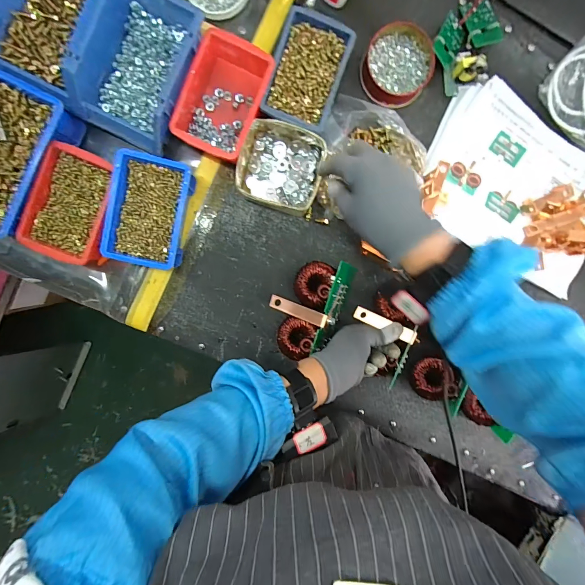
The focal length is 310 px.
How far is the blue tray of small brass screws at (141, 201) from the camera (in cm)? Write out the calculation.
Endpoints: (158, 157), (138, 265)
Physical span ≈ 15.9 cm
Span in the image = √((158 - 138)² + (265 - 157)²) = 110 px
Depth = focal length · physical span / span in the image = 310 · 15.9 / 110 = 44.8 cm
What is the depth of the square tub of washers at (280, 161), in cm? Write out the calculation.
Endpoints: (294, 125), (268, 207)
Physical span ≈ 12.6 cm
Span in the image = √((294 - 268)² + (207 - 125)²) = 86 px
Depth = focal length · physical span / span in the image = 310 · 12.6 / 86 = 45.4 cm
